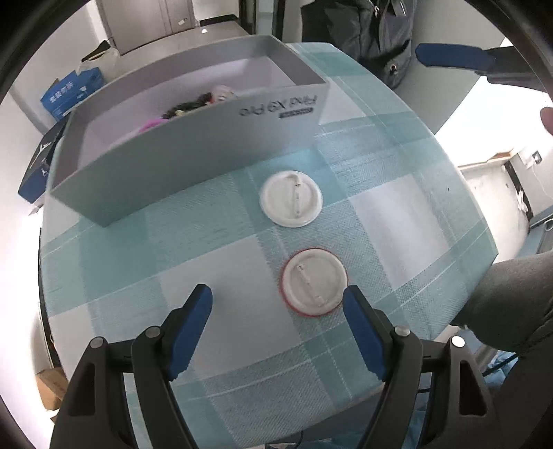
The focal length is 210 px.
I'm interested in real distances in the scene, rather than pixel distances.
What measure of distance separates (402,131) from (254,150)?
0.16 m

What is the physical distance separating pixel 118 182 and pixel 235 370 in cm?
13.3

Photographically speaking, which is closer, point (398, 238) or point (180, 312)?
point (180, 312)

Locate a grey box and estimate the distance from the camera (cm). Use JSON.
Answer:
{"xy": [194, 152], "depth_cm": 11.2}

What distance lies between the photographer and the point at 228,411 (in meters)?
0.10

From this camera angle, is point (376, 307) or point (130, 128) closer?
point (376, 307)

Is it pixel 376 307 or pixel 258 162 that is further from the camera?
pixel 258 162

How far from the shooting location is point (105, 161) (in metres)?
0.08

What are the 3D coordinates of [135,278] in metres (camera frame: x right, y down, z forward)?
(-0.095, 0.029, 0.120)

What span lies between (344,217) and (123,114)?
0.21 m

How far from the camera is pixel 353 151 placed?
15.9 centimetres

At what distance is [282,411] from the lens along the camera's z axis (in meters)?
0.10

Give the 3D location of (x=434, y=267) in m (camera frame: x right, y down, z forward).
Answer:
(0.124, 0.025, 0.133)

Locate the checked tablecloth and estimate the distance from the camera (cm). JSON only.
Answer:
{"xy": [397, 214], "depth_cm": 14.4}

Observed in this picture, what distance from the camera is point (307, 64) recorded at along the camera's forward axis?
104mm

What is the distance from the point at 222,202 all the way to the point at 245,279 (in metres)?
0.05

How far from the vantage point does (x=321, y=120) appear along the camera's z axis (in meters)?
0.17

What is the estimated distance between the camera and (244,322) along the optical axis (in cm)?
11.8

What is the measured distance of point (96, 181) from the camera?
0.09 meters
